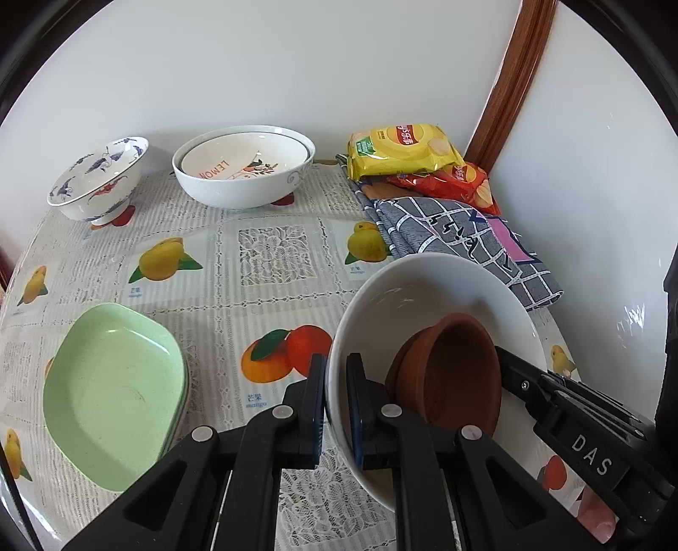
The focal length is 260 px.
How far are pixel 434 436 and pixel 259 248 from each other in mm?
260

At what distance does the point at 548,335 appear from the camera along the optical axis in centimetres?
29.7

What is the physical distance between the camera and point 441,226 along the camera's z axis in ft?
1.03

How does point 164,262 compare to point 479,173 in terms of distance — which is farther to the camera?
point 479,173

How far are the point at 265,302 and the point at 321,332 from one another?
2.42 inches

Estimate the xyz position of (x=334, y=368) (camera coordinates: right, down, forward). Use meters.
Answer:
(0.000, 0.026, 0.088)

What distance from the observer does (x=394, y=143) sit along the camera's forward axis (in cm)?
35.7

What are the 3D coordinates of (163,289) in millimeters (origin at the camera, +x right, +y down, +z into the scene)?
(-179, -6, 230)

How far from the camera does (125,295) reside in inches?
8.38

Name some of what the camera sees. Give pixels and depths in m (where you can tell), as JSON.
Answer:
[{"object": "table", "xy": [262, 250], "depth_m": 0.281}, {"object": "folded grey checked cloth", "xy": [457, 233], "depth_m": 0.315}, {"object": "blue-patterned bowl", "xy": [98, 178]}, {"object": "large white bowl", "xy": [424, 288], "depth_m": 0.134}]

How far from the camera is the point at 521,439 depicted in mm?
98

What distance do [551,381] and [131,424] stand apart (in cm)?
27.9

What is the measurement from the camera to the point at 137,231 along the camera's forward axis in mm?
267

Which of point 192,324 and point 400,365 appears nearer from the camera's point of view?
point 400,365

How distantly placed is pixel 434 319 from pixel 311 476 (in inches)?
5.80

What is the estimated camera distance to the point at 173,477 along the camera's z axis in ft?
0.15

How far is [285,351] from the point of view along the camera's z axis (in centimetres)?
22.2

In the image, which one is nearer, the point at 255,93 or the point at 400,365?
the point at 400,365
